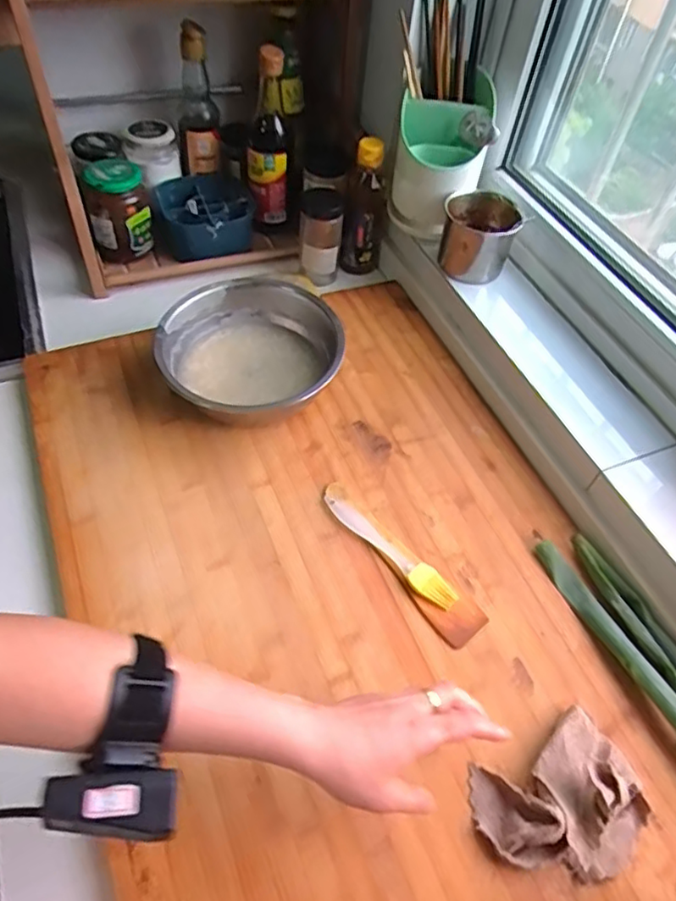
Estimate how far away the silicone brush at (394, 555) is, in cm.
58.7
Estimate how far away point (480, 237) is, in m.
0.717
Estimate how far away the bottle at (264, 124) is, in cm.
82.3
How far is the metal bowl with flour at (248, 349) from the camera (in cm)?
68.2
